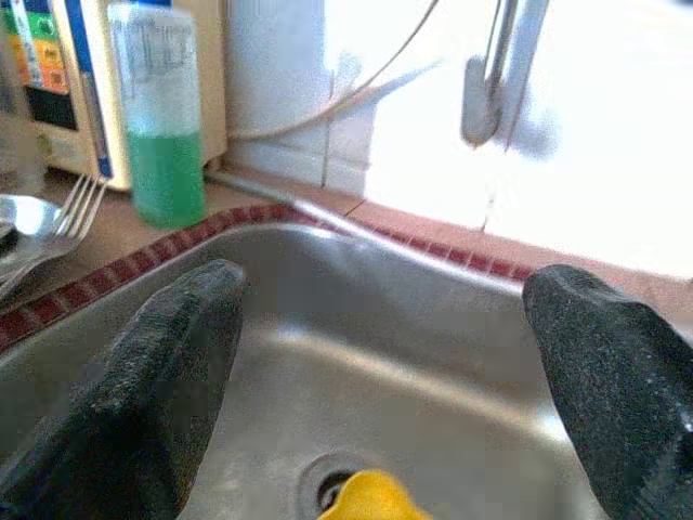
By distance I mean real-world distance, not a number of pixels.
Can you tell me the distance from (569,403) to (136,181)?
37.2cm

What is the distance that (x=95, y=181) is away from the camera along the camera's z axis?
1.316 ft

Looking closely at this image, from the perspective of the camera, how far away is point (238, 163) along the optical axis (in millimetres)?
541

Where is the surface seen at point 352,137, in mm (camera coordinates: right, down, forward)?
(7, -129, 473)

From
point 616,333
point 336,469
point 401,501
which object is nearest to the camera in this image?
point 616,333

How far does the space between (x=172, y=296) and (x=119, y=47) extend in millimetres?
319

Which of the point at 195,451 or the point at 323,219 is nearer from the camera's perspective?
the point at 195,451

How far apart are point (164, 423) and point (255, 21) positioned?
49.6cm

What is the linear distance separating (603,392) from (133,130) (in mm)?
365

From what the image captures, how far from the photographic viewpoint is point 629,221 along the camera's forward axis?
399 mm

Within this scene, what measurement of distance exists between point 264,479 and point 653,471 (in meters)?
0.35

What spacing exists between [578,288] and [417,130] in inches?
15.12

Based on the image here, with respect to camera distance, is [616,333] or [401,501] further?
[401,501]

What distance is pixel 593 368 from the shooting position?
74 mm

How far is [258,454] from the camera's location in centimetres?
37.0

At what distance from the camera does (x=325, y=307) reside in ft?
1.50

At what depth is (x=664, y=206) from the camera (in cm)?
38.4

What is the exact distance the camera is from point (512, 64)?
0.39 m

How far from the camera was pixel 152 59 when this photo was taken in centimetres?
31.7

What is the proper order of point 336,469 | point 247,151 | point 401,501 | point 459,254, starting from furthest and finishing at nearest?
1. point 247,151
2. point 459,254
3. point 336,469
4. point 401,501

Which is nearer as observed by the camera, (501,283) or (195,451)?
(195,451)

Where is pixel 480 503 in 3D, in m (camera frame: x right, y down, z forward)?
(0.107, 0.197, 0.343)

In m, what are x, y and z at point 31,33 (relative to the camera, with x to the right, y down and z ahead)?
(-0.261, -0.185, 0.360)
